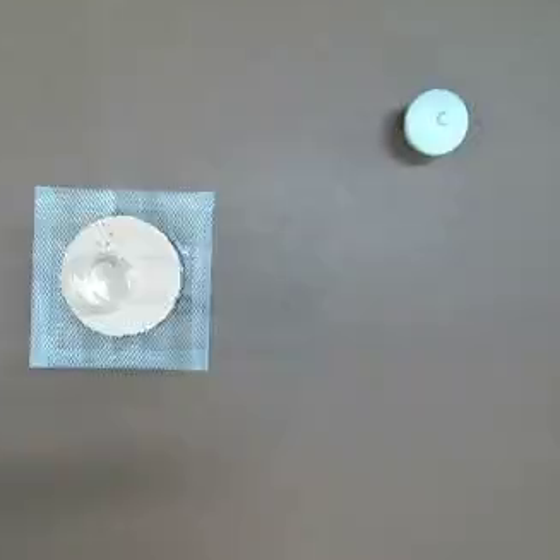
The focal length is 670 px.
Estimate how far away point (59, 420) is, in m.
0.603
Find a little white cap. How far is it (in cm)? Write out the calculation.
Location: (437, 117)
Opposite edges: (436, 89), (436, 154)
Size in the image = 154 - 89 = 65 px
Actual size ≈ 5.2 cm
Distance from the camera = focal length × actual size / size in the image = 670 × 5.2 / 65 = 53.6 cm
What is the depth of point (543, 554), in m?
0.606
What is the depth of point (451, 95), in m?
0.536
